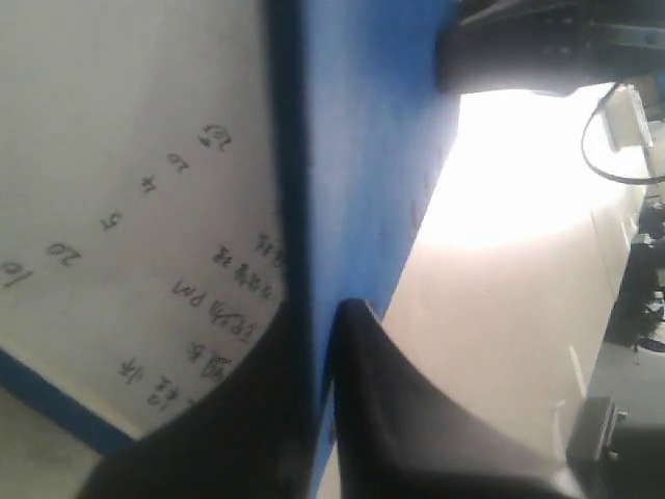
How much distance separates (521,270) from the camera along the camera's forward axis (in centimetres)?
44.8

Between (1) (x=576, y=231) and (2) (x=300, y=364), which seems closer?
(2) (x=300, y=364)

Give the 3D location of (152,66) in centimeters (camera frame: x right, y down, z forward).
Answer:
(-6.3, -5.6, 18.1)

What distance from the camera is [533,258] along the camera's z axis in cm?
48.5

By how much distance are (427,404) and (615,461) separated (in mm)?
460

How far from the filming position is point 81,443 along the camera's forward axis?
139 millimetres

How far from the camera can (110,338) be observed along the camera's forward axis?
0.149 meters

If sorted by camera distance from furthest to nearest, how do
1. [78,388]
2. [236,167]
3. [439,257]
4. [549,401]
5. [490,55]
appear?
[549,401] > [439,257] > [490,55] > [236,167] > [78,388]

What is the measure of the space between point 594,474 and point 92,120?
466 millimetres

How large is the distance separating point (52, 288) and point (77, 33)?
81 millimetres

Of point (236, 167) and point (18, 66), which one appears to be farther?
point (236, 167)

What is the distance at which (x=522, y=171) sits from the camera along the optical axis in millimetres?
516

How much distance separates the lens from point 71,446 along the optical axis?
0.137m

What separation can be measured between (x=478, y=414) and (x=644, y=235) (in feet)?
2.995

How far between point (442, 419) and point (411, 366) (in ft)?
0.064

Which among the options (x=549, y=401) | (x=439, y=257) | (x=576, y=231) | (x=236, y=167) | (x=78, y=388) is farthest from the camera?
(x=576, y=231)

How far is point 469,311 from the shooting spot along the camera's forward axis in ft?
1.145

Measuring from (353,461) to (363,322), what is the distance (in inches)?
1.37

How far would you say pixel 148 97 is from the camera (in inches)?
6.98

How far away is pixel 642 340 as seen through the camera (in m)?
1.159

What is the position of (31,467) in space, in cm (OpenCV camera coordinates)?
(-7.4, 6.0, 12.8)

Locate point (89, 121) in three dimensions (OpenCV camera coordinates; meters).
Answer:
(-0.074, -0.033, 0.159)

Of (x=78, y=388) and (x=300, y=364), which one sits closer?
(x=300, y=364)
